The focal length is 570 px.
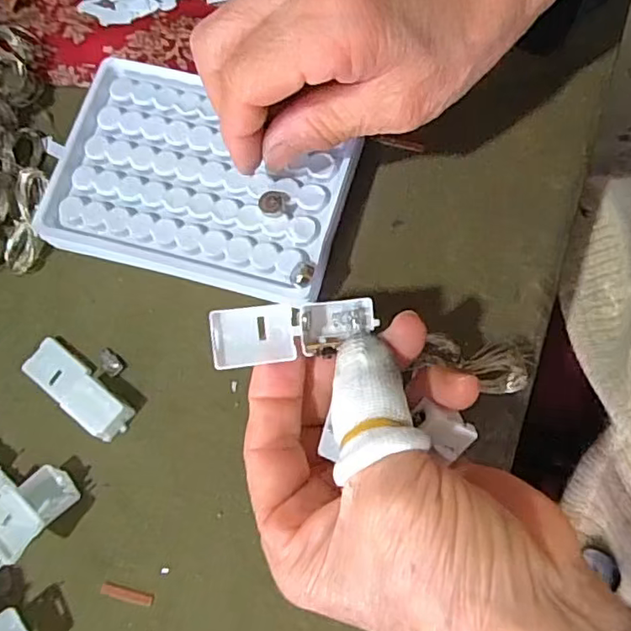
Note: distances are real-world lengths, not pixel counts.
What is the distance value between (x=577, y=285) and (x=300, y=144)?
0.19m

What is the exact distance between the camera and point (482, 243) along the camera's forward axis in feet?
0.86

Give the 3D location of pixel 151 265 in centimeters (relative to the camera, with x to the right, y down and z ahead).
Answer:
(-7.4, -2.3, 26.1)

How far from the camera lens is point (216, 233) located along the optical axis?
253mm

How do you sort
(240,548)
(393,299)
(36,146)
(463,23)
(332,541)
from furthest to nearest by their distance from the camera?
(36,146), (393,299), (240,548), (463,23), (332,541)

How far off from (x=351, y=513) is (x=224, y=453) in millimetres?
98

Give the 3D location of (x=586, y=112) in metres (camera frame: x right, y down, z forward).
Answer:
(0.132, -0.098, 0.275)

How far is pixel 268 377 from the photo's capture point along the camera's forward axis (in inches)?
7.64

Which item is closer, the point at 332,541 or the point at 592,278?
the point at 332,541

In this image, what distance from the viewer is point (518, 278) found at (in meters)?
0.26

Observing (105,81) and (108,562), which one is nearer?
(108,562)

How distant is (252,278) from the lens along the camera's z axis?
0.821 feet

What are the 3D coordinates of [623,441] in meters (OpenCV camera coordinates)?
(0.140, 0.057, 0.255)

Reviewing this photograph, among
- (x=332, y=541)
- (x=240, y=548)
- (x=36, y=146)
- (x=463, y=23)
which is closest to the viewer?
(x=332, y=541)

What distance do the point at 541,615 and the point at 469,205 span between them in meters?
0.18

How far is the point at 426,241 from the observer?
0.27 metres

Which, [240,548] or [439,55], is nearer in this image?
[439,55]

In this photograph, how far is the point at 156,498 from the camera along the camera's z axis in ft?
0.80

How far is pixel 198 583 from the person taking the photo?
0.23 m

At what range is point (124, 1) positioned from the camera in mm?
308

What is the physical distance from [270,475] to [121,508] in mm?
93

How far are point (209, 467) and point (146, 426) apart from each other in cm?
3.4

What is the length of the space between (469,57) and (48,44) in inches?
8.91
